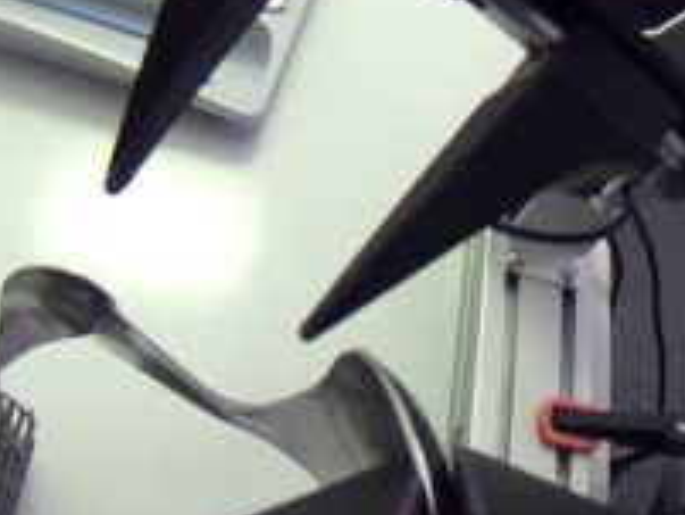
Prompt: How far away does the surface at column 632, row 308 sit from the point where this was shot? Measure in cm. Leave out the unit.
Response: 141.2

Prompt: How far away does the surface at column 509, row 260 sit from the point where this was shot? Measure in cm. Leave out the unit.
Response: 47.5

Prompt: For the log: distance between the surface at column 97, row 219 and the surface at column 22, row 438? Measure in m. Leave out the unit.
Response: 0.160

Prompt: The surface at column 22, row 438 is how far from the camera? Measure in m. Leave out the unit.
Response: 0.347

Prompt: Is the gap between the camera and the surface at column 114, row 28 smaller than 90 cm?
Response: Yes

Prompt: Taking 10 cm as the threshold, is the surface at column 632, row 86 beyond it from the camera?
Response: Yes

